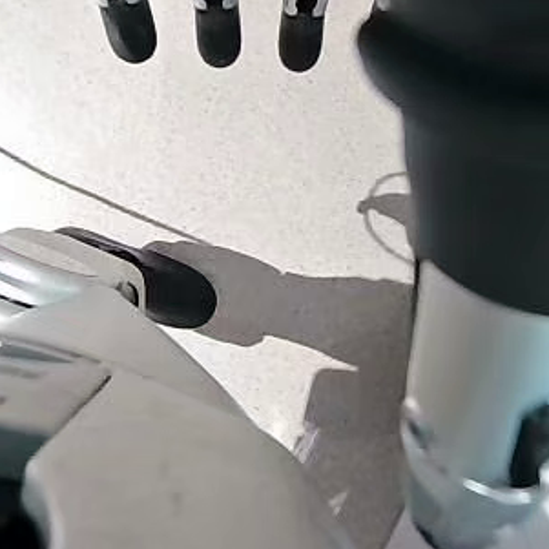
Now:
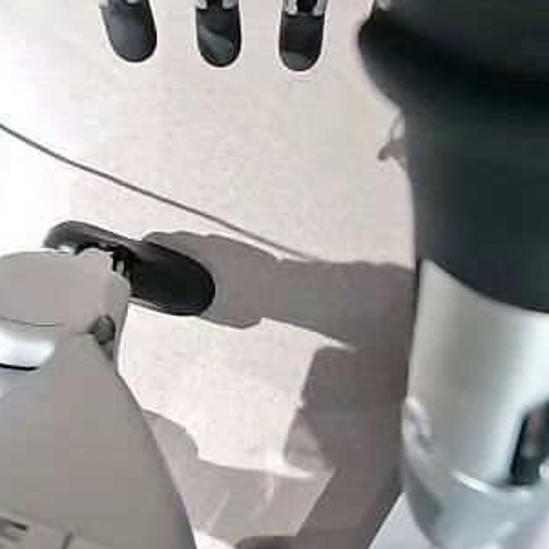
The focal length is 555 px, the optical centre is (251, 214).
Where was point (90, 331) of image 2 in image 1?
[116, 287]
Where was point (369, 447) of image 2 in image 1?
[380, 469]
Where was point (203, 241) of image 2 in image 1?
[204, 252]
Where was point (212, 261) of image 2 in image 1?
[213, 273]
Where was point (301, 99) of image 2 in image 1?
[301, 103]
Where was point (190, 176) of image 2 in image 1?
[190, 184]
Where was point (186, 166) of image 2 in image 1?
[186, 175]
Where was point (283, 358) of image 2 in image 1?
[287, 376]
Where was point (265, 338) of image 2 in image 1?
[268, 355]
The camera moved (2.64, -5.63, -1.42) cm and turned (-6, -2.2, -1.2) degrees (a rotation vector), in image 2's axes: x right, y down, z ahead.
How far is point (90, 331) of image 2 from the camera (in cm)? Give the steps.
Match in image 1: (116, 287)
Lens distortion: small
With the camera's turn undone = (116, 287) rotated by (6, 2.2, 1.2) degrees = (138, 226)
Disparity in y = 226 - 331 = -105 px
Pixels from centre = 226 - 214 = 12 px
Depth = (focal length × move down - pixels from centre × move ahead) / disparity = (555 × (-5.63) - 12 × (-1.42)) / (-105) = (-3124.65 - (-17.04)) / (-105) = -3107.61 / (-105) = 29.6 cm
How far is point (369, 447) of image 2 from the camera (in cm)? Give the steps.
Match in image 1: (380, 469)
Lens distortion: small
With the camera's turn undone = (380, 469) rotated by (6, 2.2, 1.2) degrees = (392, 406)
Disparity in y = 406 - 447 = -41 px
Pixels from centre = 406 - 214 = 192 px
Depth = (focal length × move down - pixels from centre × move ahead) / disparity = (555 × (-5.63) - 192 × (-1.42)) / (-41) = (-3124.65 - (-272.64)) / (-41) = -2852.01 / (-41) = 69.6 cm
